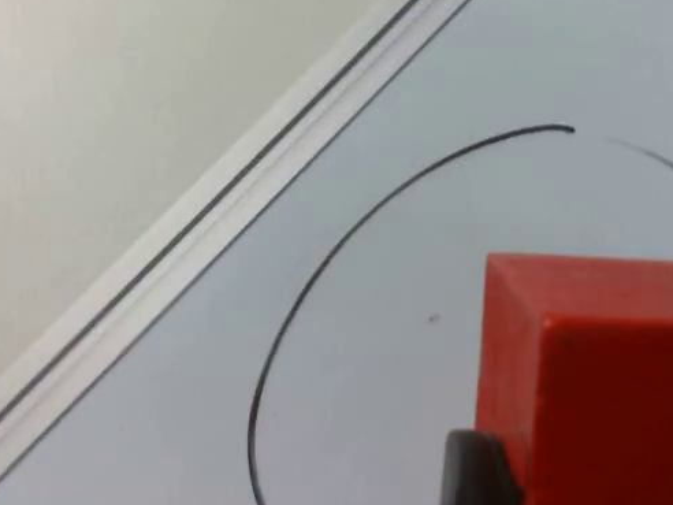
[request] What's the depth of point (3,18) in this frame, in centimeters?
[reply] Around 22.7 cm.
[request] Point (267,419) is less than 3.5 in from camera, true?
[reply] no
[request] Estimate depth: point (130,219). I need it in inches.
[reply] I'd say 8.5 in.
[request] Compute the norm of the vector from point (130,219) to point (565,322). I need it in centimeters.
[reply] It's about 15.1 cm.
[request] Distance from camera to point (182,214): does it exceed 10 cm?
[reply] yes
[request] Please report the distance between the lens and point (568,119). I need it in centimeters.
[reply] It's about 21.7 cm away.
